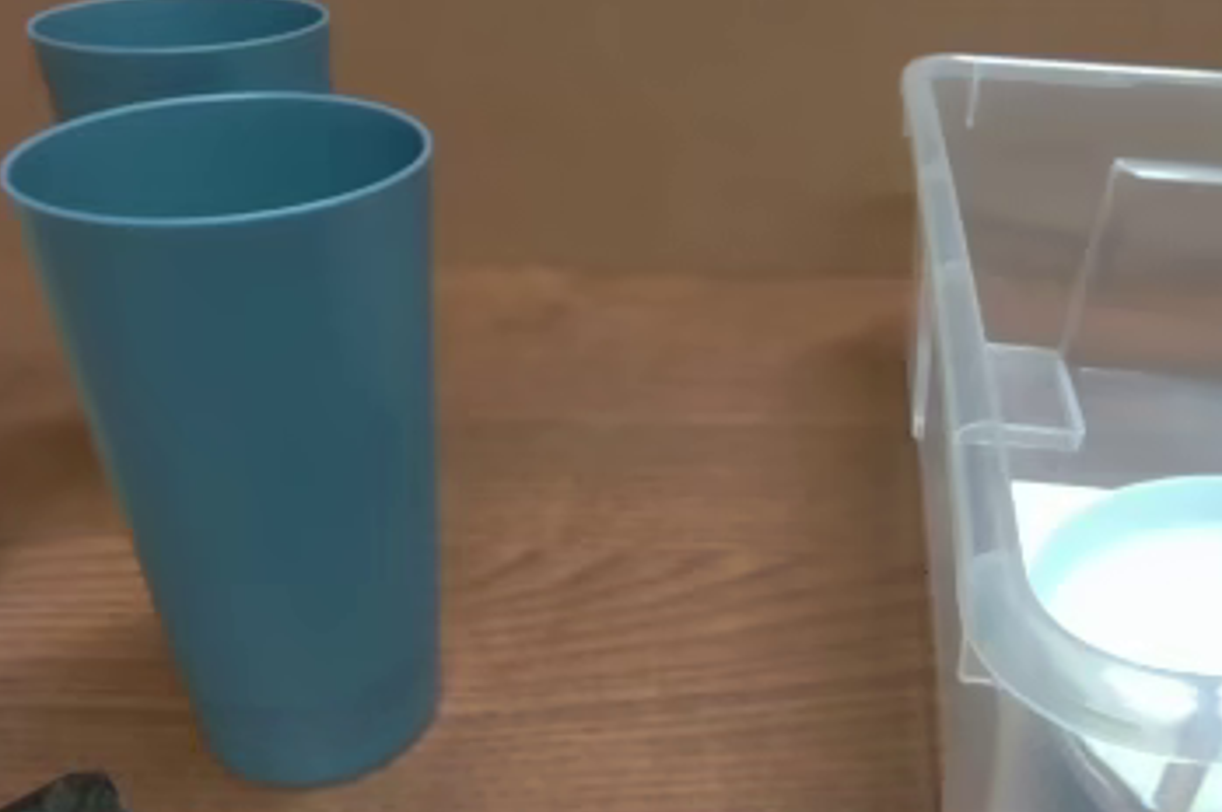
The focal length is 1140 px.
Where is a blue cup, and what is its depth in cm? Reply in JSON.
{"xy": [239, 432], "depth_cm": 23.7}
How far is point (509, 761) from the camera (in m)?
0.32
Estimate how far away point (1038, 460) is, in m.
0.45
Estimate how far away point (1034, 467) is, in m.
0.44
